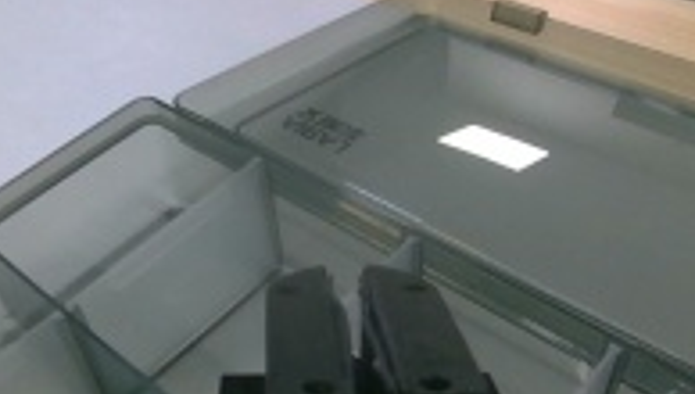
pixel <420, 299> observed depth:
9.3 centimetres.
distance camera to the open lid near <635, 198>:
23.6 centimetres.
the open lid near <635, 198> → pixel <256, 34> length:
16.5 centimetres.
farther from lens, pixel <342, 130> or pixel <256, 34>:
Pixel <256, 34>.
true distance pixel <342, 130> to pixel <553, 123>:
6.8 centimetres.
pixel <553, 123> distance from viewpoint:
26.3 centimetres.
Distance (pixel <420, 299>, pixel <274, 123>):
18.5 centimetres.
